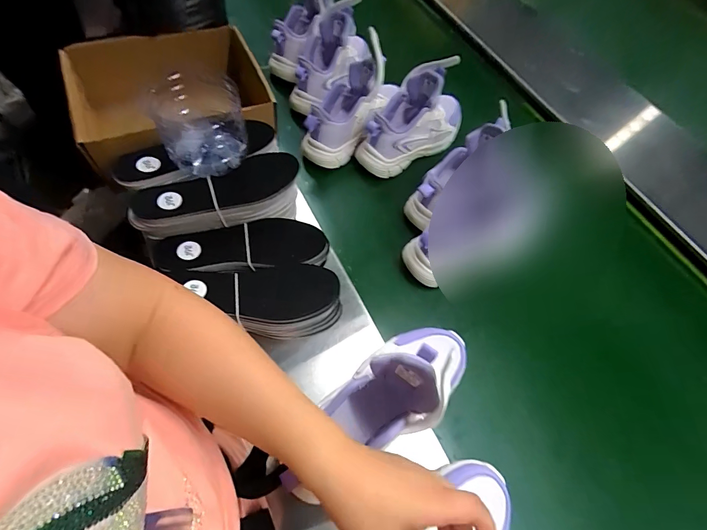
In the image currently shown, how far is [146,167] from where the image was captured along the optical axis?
477 millimetres

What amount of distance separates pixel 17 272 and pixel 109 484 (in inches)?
4.17

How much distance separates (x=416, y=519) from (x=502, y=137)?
1.686 ft

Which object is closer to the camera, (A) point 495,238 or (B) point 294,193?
(B) point 294,193

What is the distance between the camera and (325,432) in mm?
253

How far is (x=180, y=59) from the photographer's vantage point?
569 mm

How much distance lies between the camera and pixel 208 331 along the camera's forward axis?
0.876 ft

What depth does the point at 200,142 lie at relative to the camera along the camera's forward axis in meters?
0.444

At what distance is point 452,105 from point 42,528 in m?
0.741

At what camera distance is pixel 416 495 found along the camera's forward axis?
243mm

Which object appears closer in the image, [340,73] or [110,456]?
[110,456]

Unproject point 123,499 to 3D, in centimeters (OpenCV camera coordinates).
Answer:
(-10.2, 10.3, 16.1)

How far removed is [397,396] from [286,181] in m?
0.304

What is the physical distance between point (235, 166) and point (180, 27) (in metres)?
0.302

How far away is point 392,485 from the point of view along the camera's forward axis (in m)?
0.242

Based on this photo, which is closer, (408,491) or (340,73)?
(408,491)

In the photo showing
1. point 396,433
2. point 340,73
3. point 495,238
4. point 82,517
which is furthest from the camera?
point 340,73

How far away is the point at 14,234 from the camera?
0.178m

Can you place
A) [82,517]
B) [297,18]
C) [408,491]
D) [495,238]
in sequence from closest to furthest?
[82,517] → [408,491] → [495,238] → [297,18]

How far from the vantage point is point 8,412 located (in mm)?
133

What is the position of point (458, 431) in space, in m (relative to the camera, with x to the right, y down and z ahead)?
(0.134, 0.214, 0.465)

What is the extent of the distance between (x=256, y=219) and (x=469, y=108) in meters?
0.812

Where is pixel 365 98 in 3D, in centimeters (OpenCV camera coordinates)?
(2.0, -26.9, 58.6)
